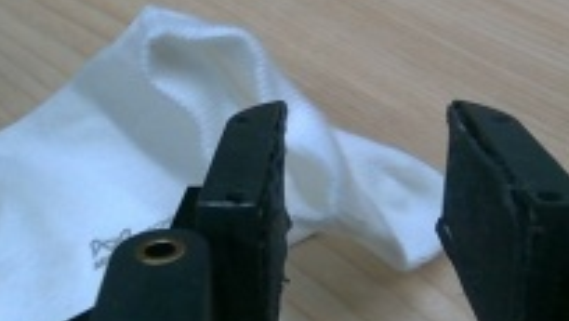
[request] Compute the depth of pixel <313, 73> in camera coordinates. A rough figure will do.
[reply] about 20 cm
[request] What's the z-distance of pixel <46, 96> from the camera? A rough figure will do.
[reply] about 22 cm
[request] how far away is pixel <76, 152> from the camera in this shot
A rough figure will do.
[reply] about 19 cm
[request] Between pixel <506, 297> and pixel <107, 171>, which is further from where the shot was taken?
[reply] pixel <107, 171>
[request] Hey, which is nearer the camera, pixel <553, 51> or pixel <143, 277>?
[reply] pixel <143, 277>
